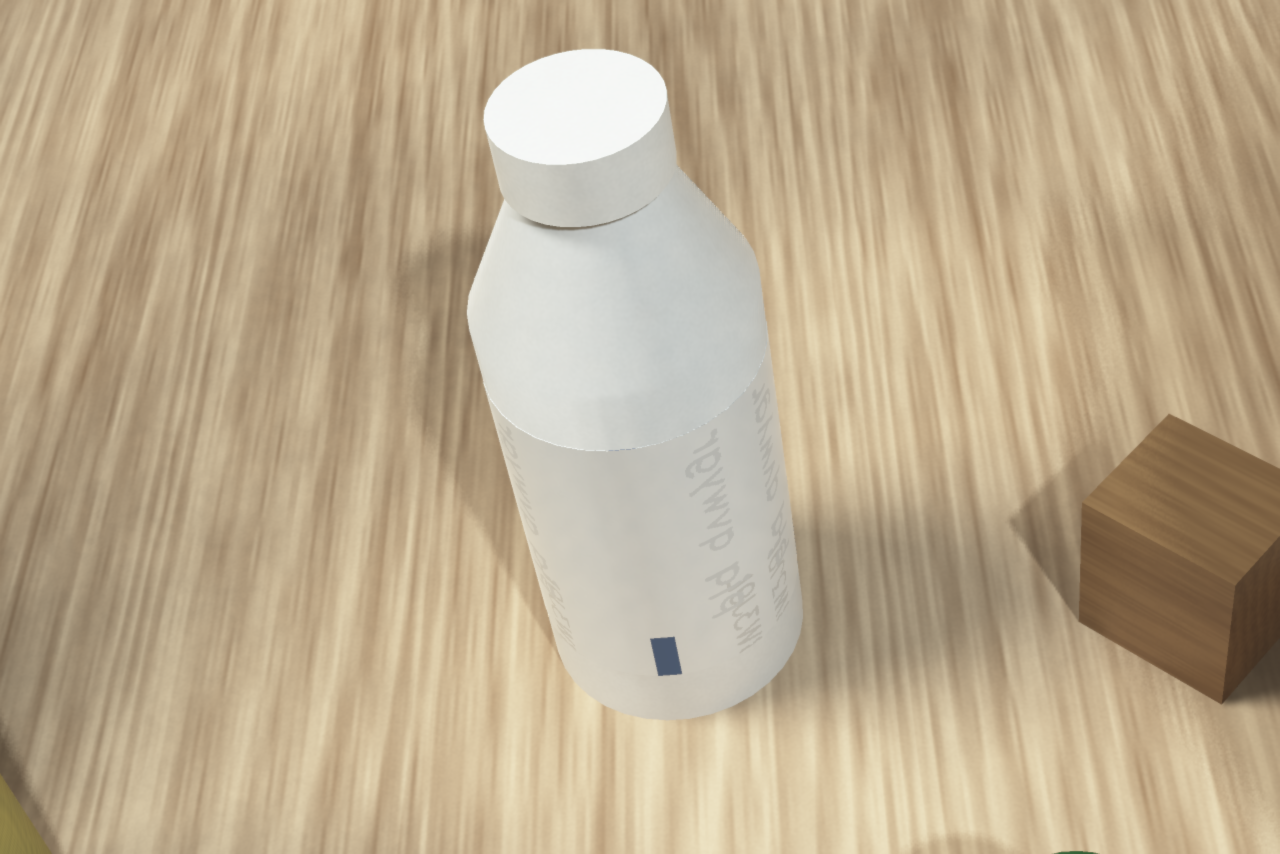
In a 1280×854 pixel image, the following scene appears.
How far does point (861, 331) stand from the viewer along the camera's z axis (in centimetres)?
47.5

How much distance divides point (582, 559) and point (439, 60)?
0.24 metres

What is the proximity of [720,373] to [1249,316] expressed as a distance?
17.1cm

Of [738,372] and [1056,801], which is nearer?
[738,372]

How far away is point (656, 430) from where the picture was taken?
34.6 centimetres

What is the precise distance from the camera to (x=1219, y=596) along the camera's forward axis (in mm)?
370

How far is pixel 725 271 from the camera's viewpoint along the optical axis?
34.4 cm

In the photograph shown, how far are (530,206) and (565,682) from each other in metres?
0.12

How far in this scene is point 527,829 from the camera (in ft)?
1.29

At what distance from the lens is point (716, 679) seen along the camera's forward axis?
399mm

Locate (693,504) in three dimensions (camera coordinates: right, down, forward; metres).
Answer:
(0.010, 0.014, 0.362)

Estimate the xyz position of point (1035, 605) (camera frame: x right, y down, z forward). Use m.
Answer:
(0.081, 0.036, 0.413)

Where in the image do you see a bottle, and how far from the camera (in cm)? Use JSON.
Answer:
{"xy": [633, 395], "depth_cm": 33.9}

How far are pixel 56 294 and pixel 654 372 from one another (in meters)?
0.24

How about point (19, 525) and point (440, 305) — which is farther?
point (440, 305)

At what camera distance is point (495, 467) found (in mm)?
461

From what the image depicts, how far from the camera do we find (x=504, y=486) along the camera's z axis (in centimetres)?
45.7

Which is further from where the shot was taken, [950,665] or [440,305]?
[440,305]
